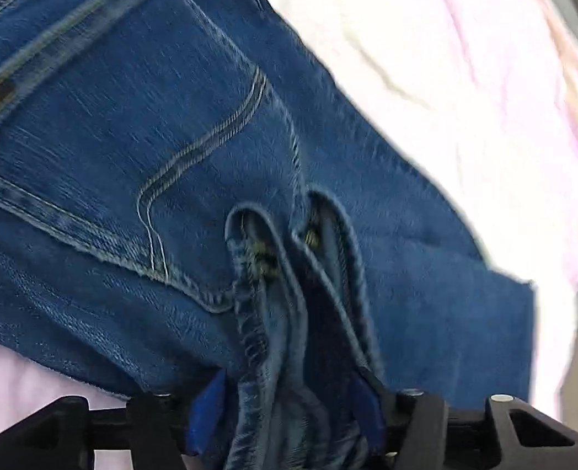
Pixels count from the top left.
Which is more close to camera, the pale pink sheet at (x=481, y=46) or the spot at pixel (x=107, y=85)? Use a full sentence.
Comparing the pale pink sheet at (x=481, y=46) with the spot at pixel (x=107, y=85), the nearer to the camera is the spot at pixel (x=107, y=85).
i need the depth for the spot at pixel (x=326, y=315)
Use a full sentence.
In this image, the depth of the spot at pixel (x=326, y=315) is roughly 17.1 centimeters.
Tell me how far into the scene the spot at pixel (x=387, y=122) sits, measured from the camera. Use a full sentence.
The camera is separated from the spot at pixel (x=387, y=122) by 28.8 centimeters.
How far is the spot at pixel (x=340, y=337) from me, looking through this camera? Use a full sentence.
Along the camera's viewing axis, the spot at pixel (x=340, y=337) is 16.9 centimeters out.
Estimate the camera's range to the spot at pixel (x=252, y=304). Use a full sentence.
The spot at pixel (x=252, y=304) appears at a camera distance of 15.8 centimeters.
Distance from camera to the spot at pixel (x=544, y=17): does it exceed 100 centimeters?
No
